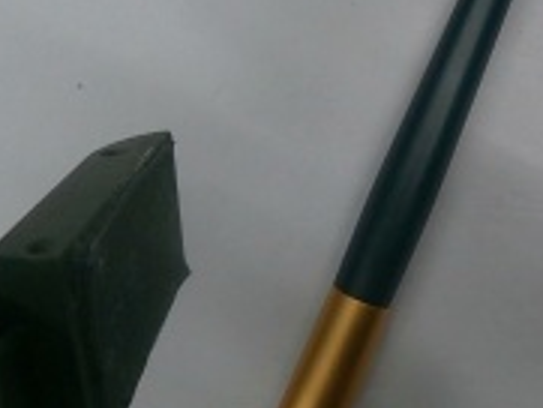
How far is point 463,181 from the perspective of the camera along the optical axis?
5.14 inches

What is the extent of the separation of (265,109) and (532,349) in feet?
0.247

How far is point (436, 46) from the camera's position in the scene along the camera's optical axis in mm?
127

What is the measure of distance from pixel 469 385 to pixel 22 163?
10.9 cm

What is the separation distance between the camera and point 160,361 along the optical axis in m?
0.150

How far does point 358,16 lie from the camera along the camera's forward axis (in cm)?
13.2

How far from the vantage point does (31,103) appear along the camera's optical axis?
0.151 m

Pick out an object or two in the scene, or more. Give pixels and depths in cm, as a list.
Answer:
- handle (448,94): 12.4 cm

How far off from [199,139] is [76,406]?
76 millimetres

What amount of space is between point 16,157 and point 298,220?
0.065 metres

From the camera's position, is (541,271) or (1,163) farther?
(1,163)

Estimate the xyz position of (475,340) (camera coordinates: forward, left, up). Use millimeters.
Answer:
(133, -43, -29)

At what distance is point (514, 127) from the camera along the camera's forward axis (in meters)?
0.127

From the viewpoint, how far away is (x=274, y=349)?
144 mm

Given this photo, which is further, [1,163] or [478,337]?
[1,163]

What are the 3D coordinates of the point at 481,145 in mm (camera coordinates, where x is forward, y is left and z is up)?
(129, -43, 12)

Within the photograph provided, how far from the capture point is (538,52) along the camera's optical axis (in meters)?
0.124
